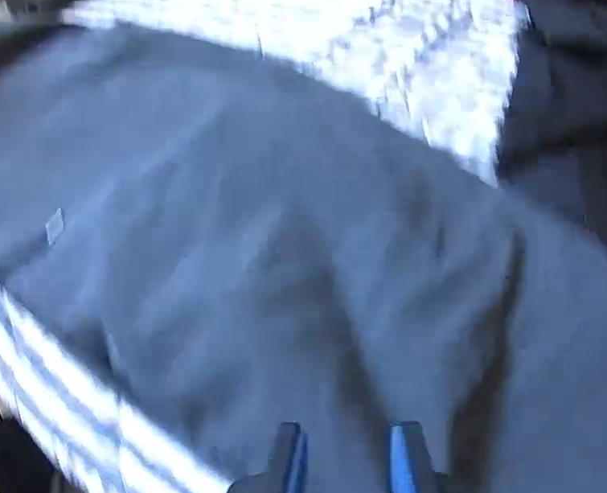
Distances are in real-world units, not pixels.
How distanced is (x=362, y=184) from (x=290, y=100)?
99 millimetres

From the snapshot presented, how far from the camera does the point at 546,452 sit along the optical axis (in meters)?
0.166

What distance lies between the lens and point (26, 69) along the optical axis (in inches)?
17.38

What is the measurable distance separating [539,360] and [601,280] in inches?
2.18

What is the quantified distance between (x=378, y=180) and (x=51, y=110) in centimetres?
30.9

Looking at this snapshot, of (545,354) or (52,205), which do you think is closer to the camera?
(545,354)

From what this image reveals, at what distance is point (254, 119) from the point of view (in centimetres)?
33.8

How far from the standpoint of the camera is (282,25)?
16.55 inches

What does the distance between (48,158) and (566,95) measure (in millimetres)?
385

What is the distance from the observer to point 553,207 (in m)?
0.253

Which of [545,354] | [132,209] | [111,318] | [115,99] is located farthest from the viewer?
[115,99]

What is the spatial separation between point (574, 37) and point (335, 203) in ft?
0.722

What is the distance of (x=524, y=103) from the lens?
29.9 centimetres

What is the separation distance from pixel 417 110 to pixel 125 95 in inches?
9.45

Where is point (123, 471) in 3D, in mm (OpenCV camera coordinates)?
(-85, 100, 199)

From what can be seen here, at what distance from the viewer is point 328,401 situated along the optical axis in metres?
0.203

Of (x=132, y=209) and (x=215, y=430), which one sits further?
(x=132, y=209)

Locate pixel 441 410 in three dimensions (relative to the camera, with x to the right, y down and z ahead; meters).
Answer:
(0.056, 0.066, 0.188)

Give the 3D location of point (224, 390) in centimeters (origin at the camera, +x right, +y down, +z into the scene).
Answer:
(-3.6, 6.4, 21.6)

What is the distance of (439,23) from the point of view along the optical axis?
38.8 cm

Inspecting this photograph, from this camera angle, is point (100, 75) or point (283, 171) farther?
point (100, 75)

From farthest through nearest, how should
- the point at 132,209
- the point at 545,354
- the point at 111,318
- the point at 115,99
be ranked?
the point at 115,99, the point at 132,209, the point at 111,318, the point at 545,354

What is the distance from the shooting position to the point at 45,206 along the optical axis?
1.059ft
